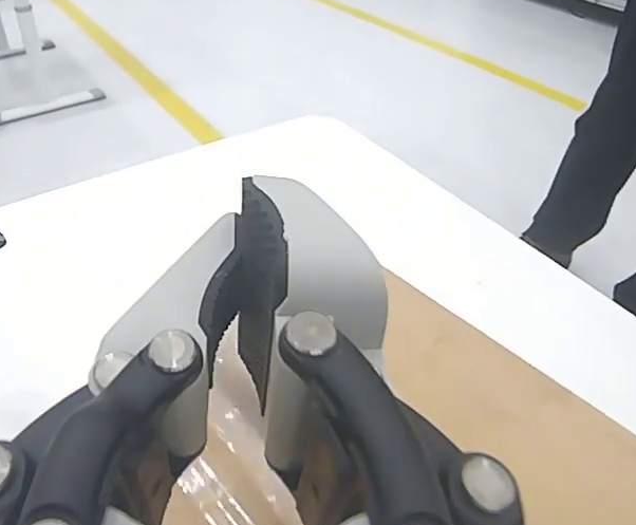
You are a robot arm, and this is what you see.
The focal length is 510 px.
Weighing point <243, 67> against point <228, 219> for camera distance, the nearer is point <228, 219>.
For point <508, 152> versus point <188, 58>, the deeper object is point <188, 58>.
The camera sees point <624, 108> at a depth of 1.0 m.
